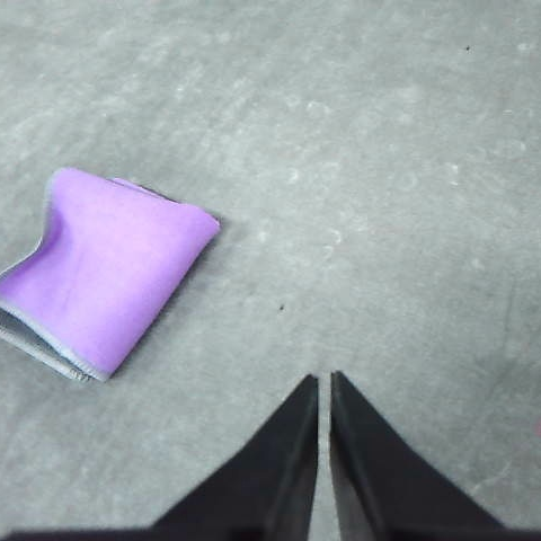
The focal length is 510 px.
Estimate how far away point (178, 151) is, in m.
0.40
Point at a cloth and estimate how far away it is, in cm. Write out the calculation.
Pixel: (103, 272)
Edge pixels: (40, 360), (144, 189)
Size in pixels = sqrt((144 - 40)**2 + (360 - 189)**2) = 200 px
True size ~ 13.3 cm
Distance from the camera = focal length * true size / size in pixels = 510 * 13.3 / 200 = 33.9 cm
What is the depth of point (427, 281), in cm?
30.1
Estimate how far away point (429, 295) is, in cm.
29.6
